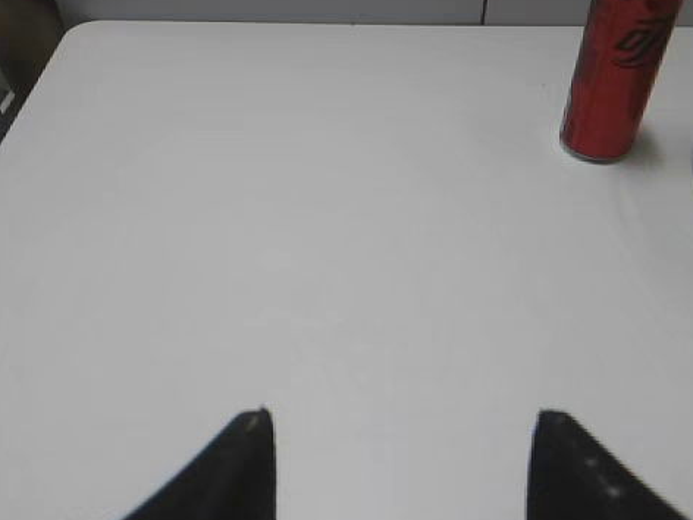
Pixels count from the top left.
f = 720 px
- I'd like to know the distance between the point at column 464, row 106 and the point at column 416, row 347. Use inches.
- Approximately 9.9 in.
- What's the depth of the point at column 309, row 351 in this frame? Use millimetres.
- About 430 mm.
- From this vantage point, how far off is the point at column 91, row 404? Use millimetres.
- I'd say 403 mm.
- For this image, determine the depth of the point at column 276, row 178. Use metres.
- The point at column 276, row 178 sits about 0.538 m away.
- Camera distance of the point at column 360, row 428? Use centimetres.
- About 39.1 cm from the camera.
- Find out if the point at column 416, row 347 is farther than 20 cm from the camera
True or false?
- true
